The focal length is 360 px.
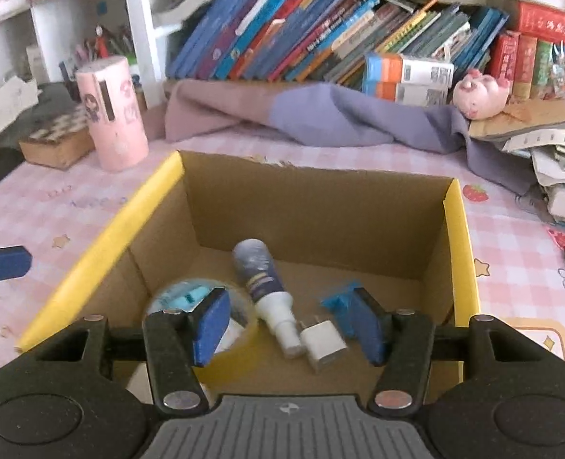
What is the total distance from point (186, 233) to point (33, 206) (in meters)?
0.317

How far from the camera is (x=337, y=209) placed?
0.987 ft

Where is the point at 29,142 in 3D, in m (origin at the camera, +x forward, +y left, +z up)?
(0.533, 0.473, 0.154)

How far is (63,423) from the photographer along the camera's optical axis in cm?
4.5

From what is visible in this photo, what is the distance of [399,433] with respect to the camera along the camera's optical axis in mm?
48

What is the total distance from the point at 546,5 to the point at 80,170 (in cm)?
91.1

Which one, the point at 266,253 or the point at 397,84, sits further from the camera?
the point at 397,84

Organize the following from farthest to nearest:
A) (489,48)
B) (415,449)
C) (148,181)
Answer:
(489,48)
(148,181)
(415,449)

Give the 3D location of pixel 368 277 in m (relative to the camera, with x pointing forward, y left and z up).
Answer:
(0.340, -0.083, -0.047)

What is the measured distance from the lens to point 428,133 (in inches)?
20.17

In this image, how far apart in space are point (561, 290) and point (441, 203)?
19.7 cm

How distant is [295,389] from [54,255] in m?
0.327

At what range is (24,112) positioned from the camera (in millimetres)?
582

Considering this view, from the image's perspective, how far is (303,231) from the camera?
1.071 feet

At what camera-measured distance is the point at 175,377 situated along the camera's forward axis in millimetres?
64

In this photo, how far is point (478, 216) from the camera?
398 mm

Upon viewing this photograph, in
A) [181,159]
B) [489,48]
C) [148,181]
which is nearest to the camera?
[148,181]

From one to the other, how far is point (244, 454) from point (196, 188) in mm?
301

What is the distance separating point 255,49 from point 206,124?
18.4 cm

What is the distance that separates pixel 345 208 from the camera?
297 mm

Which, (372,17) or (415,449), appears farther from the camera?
(372,17)

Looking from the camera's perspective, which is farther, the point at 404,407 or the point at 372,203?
the point at 372,203

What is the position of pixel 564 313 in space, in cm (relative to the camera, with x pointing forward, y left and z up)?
(27.6, -28.7, -9.1)
